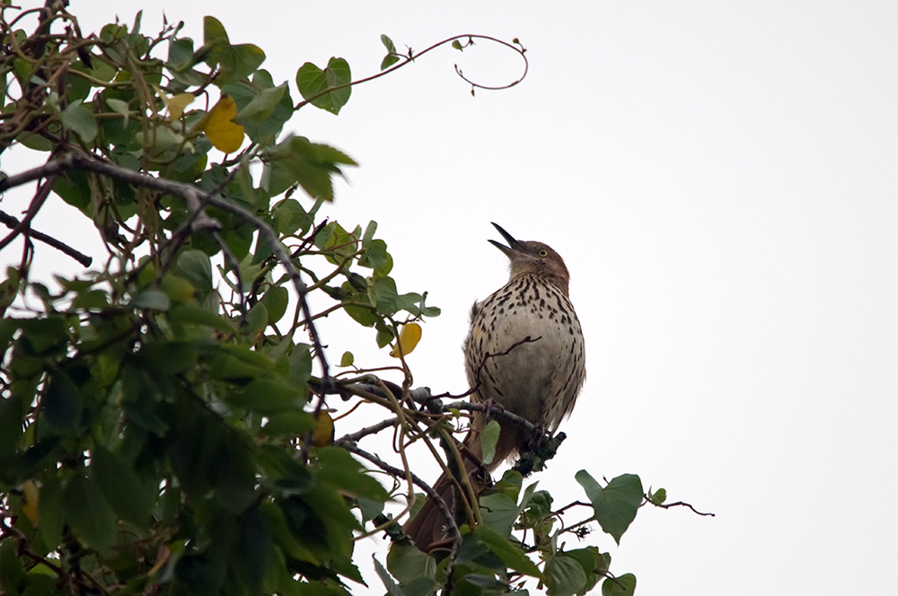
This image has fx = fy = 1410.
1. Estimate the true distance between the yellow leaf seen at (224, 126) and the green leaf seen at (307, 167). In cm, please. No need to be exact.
It's about 7 cm.
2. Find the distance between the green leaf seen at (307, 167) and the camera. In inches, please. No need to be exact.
It's 35 in away.
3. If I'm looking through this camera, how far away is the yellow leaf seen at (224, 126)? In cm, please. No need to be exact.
That's 91 cm.
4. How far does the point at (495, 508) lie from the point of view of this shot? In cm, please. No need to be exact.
About 107 cm from the camera.
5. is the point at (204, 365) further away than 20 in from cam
Yes.
